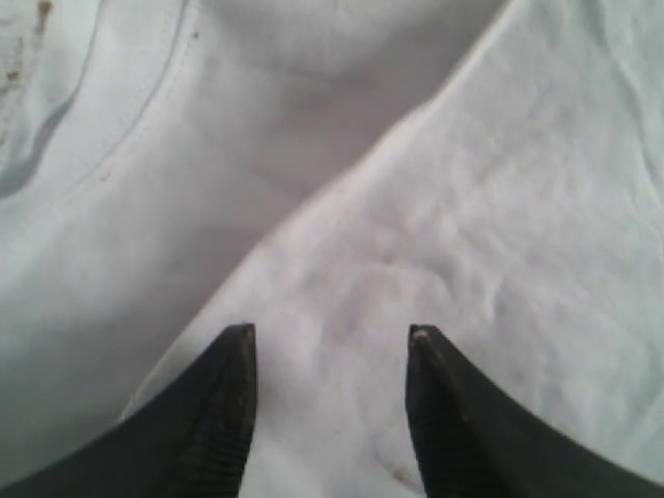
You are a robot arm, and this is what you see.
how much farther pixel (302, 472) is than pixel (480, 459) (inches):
3
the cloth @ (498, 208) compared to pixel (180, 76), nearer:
pixel (180, 76)
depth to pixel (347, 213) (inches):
6
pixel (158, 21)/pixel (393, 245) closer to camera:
pixel (158, 21)
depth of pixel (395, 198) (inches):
7
